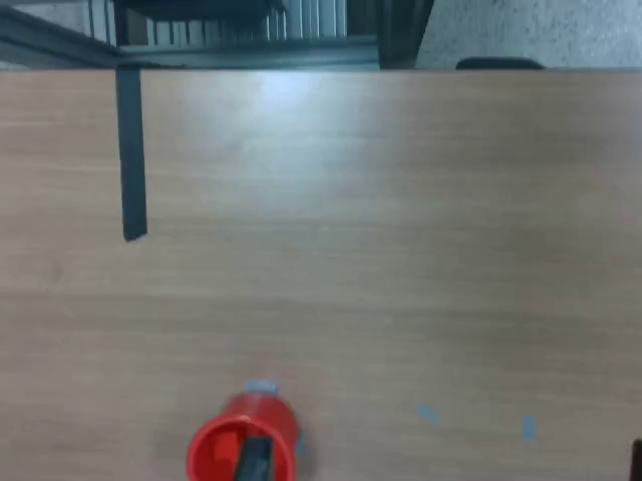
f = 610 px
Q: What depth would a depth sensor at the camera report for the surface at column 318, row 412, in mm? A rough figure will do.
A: 595 mm
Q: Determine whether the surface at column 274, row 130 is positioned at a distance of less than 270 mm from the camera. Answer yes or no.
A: no
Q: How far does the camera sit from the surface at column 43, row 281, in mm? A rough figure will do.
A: 607 mm
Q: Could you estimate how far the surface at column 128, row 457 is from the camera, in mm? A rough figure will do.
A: 624 mm
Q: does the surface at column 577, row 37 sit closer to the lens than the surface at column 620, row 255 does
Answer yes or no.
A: no
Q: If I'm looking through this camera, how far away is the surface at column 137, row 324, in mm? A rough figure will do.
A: 602 mm
